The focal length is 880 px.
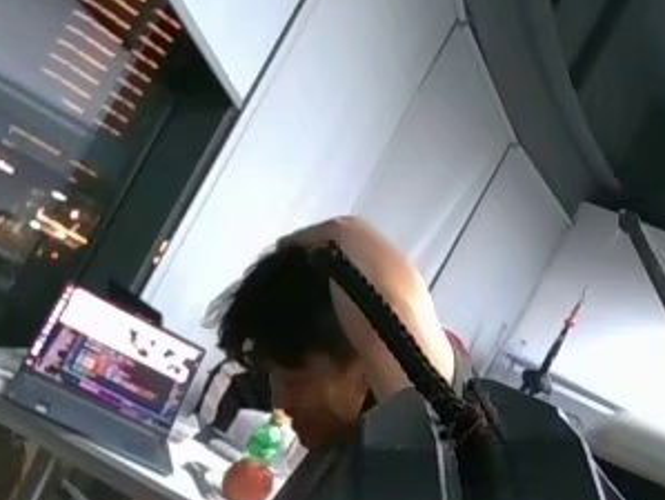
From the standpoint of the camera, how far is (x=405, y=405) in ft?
0.279

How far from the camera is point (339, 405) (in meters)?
0.879

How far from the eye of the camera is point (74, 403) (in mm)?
1485

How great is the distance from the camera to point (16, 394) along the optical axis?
1381 millimetres

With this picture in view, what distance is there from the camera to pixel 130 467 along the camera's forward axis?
1322mm

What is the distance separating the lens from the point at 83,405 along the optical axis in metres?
1.500

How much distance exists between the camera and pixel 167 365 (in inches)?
63.48
